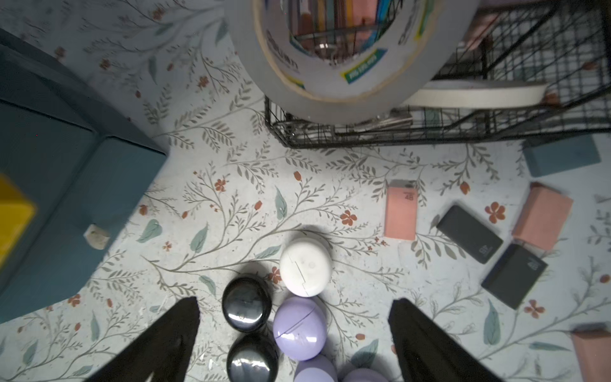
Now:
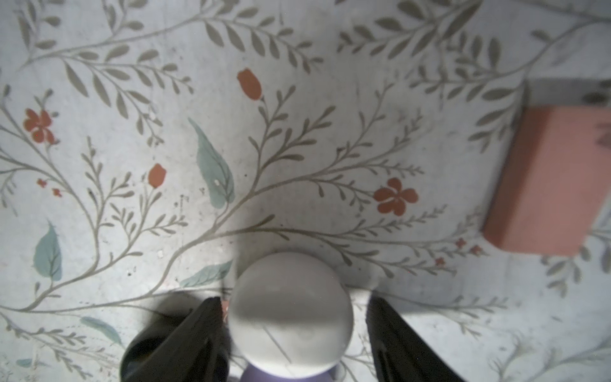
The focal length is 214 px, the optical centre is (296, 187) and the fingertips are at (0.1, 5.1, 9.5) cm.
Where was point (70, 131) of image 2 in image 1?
[230, 187]
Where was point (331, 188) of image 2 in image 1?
[324, 213]
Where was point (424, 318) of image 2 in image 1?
[367, 280]
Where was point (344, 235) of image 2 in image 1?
[329, 233]
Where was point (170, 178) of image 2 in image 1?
[263, 206]
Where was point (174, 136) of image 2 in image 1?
[268, 190]
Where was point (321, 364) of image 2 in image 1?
[318, 284]
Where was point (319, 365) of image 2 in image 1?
[316, 284]
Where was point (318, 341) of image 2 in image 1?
[317, 270]
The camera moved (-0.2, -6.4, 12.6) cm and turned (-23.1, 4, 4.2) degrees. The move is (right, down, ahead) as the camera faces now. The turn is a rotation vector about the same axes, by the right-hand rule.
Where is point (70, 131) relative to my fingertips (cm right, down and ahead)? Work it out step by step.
In image 1: (230, 187)
Lens distortion: small
Corrected for the turn = (230, 187) rotated by (23.1, -4, -4.2) degrees = (204, 101)
Disparity in x = 204 - 70 = 134 px
Pixels from centre = 204 - 296 = -92 px
Depth = (focal length * move right - pixels from centre * move ahead) / disparity = (214 * (-0.2) - (-92) * 12.6) / 134 = (-42.8 - (-1159.2)) / 134 = 1116.4 / 134 = 8.3 cm
Right of the camera ≈ -8.7 cm
Down from the camera ≈ -2.0 cm
From the fingertips = (right, down, depth) - fingertips = (-8.7, -2.0, 8.3) - (0.1, 5.1, 9.5) = (-8.8, -7.1, -1.2) cm
Is that point where the fingertips would close? no
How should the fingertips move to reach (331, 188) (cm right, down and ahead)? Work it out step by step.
In image 1: (324, 213)
Lens distortion: small, but non-square pixels can throw off triangulation
Depth by eye ≈ 8.1 cm
Right of the camera = (x - centre x) * depth / focal length = (331 - 296) * 8.1 / 214 = 1.3 cm
Down from the camera = (y - centre y) * depth / focal length = (188 - 187) * 8.1 / 214 = 0.0 cm
From the fingertips = (right, down, depth) - fingertips = (1.3, 0.0, 8.1) - (0.1, 5.1, 9.5) = (1.2, -5.1, -1.4) cm
Is that point where the fingertips would close? no
